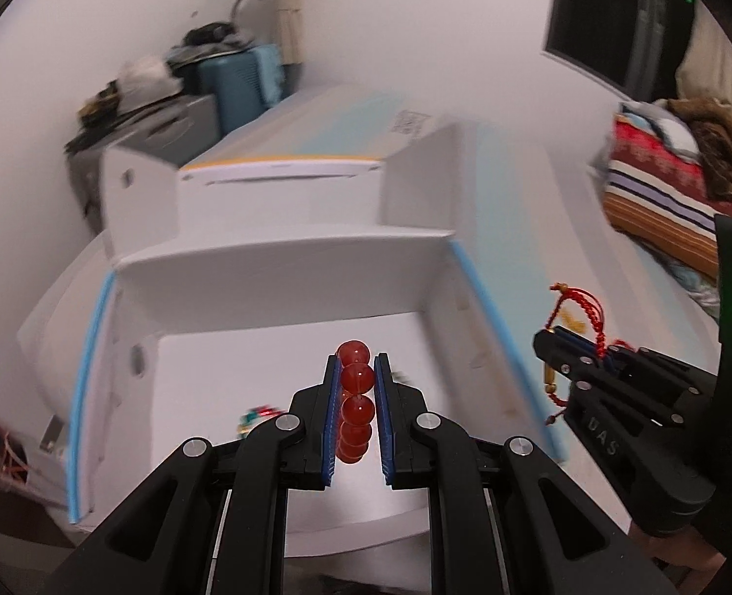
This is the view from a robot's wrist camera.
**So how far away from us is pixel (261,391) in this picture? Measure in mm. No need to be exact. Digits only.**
280

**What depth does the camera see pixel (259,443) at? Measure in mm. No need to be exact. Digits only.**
67

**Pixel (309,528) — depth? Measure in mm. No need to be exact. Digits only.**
201

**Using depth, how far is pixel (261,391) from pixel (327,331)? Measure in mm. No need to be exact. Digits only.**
100

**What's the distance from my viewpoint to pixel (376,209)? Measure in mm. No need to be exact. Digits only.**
484

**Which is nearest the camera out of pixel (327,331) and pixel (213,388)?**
pixel (213,388)

